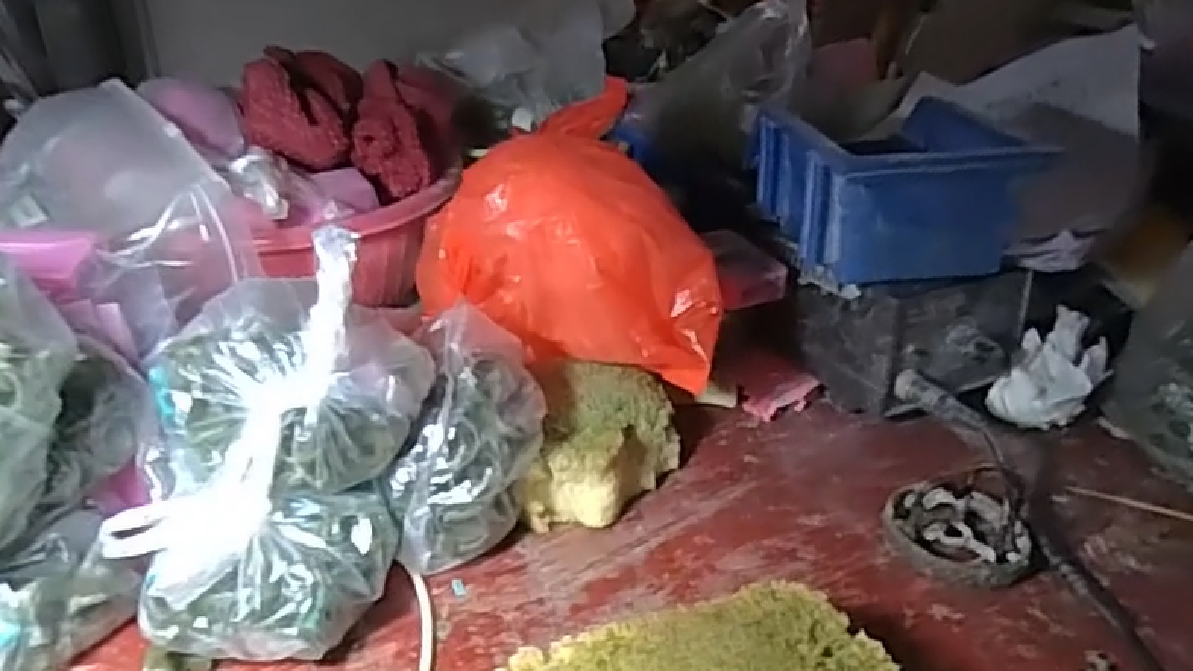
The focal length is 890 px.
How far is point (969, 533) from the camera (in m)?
0.445
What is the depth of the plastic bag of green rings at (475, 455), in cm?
44.3
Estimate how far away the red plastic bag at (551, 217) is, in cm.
50.4
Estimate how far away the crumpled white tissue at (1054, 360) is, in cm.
55.8
